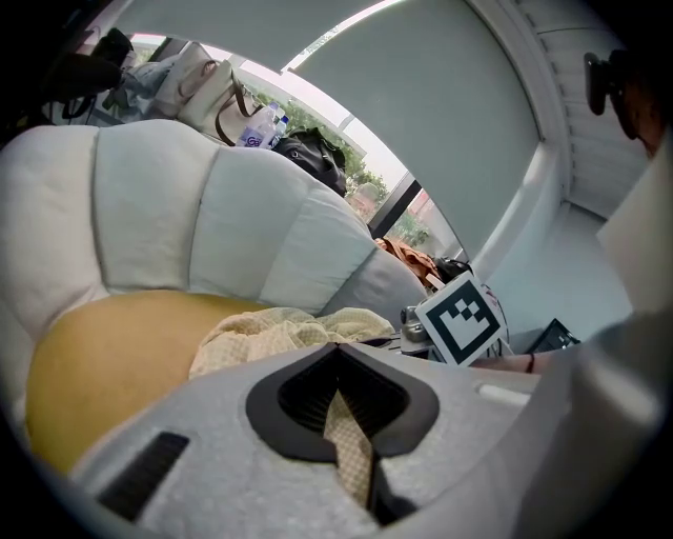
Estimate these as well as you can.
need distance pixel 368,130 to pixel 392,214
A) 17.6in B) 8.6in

A

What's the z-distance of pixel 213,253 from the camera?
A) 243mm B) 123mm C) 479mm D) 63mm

A

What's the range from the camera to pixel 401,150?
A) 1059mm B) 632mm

B

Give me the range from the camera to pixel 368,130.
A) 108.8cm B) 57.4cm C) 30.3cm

B

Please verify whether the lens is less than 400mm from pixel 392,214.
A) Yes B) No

B

